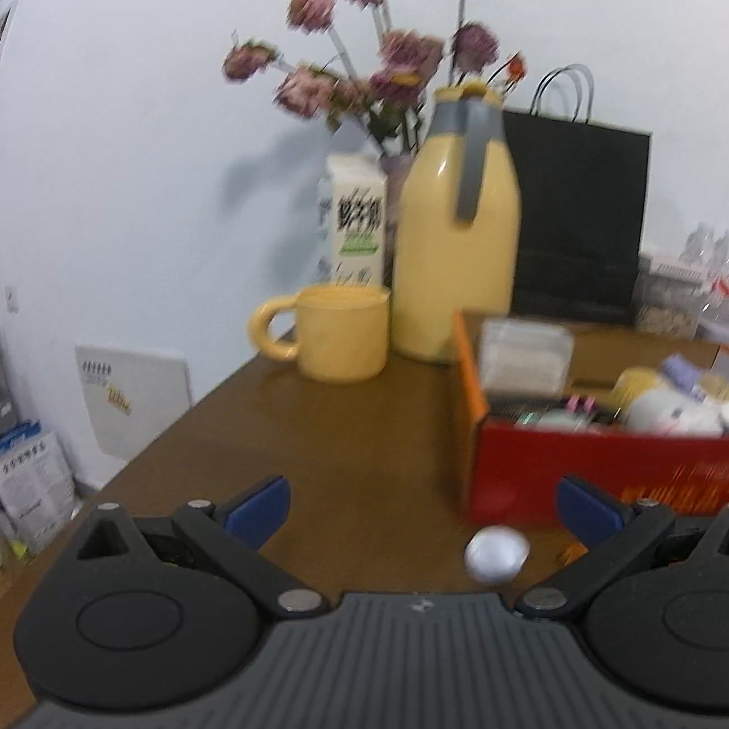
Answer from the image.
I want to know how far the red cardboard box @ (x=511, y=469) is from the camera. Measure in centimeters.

about 20.1 centimeters

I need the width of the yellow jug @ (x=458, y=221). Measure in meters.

about 0.131 meters

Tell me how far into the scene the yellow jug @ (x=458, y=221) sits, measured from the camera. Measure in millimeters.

about 397 millimeters

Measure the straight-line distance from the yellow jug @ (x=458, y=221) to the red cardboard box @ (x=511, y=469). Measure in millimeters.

about 280 millimeters

